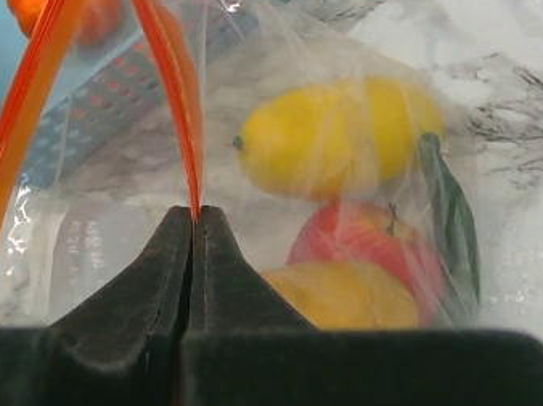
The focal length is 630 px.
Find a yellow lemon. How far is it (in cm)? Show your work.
Location: (325, 142)
Edge pixels: (327, 85), (352, 193)
Size in the image = √((352 - 327)² + (193 - 85)²) = 111 px
Physical size ≈ 5.5 cm
Distance = focal length × physical size / size in the image = 630 × 5.5 / 111 = 31.2 cm
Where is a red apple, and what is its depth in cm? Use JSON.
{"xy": [342, 230], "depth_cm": 29.1}
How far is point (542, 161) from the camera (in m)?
0.34
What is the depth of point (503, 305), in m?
0.33
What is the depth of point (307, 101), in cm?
30.3
